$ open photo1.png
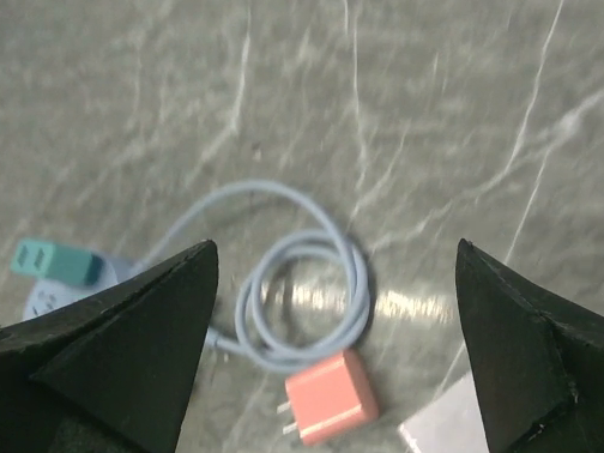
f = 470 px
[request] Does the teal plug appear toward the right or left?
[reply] left
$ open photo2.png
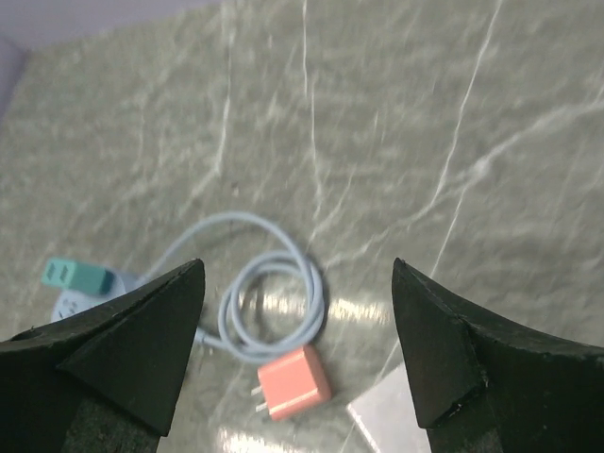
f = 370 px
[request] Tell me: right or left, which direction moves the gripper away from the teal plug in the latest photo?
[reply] right
